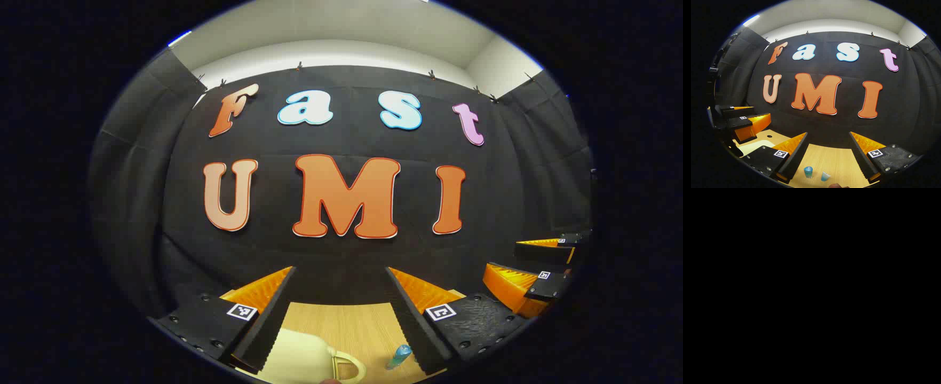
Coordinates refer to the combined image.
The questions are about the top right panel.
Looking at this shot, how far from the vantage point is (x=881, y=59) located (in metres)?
0.499

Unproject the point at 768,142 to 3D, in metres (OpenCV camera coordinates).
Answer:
(-0.459, 0.479, 0.541)

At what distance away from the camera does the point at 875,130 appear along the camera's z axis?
481mm

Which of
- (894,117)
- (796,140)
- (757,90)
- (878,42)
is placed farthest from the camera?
(757,90)

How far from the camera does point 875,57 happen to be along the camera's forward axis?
514mm

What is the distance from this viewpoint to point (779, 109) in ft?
2.355

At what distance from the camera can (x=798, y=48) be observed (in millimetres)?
773

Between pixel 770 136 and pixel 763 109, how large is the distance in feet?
1.099

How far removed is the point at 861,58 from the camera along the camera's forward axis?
557mm

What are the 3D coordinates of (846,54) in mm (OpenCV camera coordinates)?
(242, -379, 602)

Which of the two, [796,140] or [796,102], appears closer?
[796,140]

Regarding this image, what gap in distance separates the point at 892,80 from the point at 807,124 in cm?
81.8

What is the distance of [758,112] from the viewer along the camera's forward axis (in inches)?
32.11

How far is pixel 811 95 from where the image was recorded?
62.9cm

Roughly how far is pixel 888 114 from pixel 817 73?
690 millimetres

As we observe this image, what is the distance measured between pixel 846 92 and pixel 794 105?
0.421 metres

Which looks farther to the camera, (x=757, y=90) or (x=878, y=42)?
(x=757, y=90)
